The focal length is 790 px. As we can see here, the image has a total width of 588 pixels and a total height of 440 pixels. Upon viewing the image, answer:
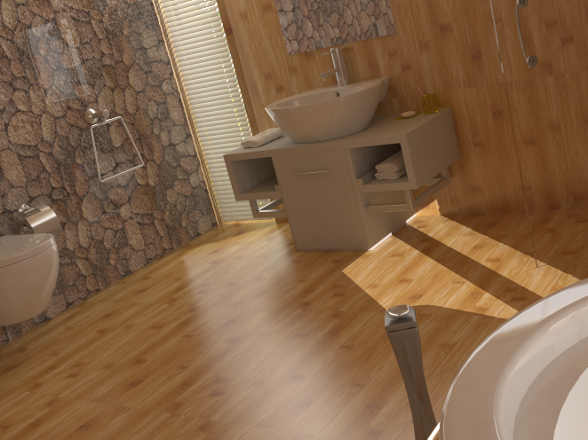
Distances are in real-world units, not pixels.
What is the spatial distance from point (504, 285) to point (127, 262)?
2.30m

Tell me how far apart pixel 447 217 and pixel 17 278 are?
2128 mm

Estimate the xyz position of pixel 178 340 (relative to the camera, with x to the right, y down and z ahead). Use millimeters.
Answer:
(-501, 522, 3439)

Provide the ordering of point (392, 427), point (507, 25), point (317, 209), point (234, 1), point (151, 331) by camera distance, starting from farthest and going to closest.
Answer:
point (234, 1) > point (317, 209) > point (151, 331) > point (507, 25) > point (392, 427)

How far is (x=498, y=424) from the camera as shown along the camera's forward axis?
990 mm

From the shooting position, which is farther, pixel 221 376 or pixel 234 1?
pixel 234 1

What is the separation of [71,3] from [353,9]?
1537 mm

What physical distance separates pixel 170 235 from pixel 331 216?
126 centimetres

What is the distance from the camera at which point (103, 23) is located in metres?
4.49

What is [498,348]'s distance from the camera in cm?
117

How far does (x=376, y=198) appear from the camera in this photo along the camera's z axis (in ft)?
13.0

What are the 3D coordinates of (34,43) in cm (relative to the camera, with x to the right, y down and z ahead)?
(-134, -91, 413)

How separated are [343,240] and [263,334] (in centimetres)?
92

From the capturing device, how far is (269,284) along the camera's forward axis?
383cm

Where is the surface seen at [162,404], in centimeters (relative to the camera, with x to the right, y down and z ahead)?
(-48, 67, 287)

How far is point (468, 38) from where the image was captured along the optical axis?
3.77 metres

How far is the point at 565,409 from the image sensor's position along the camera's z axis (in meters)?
1.21

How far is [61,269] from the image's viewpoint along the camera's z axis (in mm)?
4214

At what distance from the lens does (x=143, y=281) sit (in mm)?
4405

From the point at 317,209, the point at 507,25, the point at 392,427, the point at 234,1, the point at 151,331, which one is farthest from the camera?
the point at 234,1

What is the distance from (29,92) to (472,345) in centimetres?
265

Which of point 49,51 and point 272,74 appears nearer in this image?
point 49,51

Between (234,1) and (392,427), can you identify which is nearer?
(392,427)
